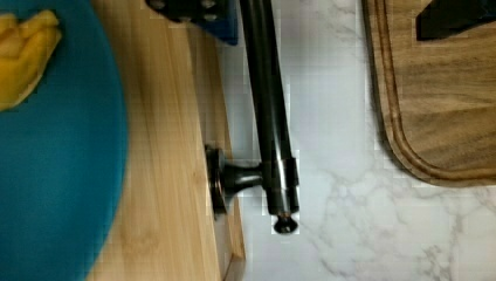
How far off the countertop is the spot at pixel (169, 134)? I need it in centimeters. 13.0
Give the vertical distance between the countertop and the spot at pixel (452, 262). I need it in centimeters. 0.0
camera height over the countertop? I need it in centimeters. 32.7
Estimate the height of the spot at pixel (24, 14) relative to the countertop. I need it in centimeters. 13.9
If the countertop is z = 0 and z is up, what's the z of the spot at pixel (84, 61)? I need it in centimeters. 14.5
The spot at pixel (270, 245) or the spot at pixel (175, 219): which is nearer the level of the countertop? spot at pixel (270, 245)
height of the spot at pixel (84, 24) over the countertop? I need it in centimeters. 14.9
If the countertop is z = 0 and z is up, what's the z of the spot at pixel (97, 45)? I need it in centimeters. 15.1
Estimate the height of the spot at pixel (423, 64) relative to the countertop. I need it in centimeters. 1.5
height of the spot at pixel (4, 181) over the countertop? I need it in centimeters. 13.2
